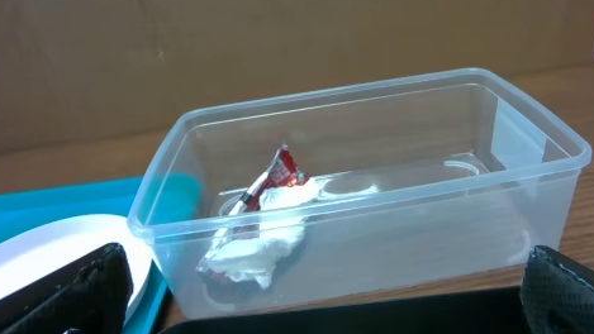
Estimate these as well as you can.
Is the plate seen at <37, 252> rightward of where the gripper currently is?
No
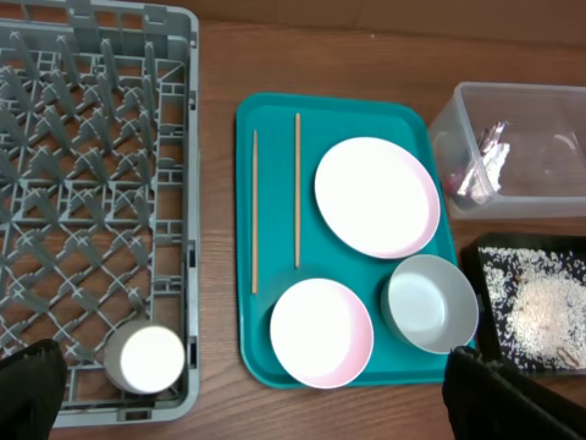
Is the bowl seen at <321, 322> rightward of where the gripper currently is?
Yes
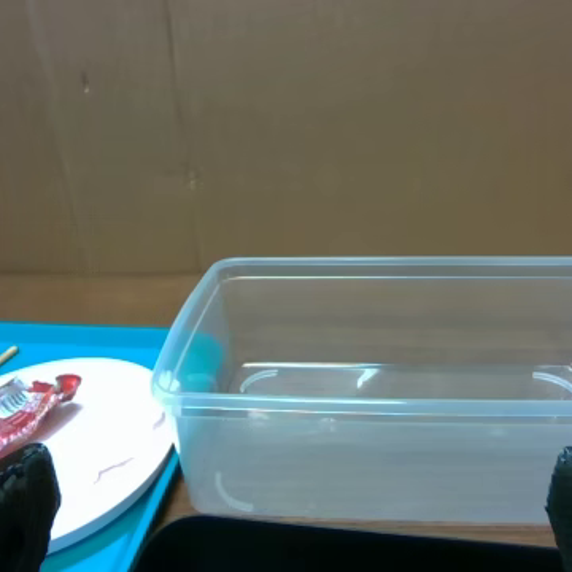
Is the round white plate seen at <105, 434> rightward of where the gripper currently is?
No
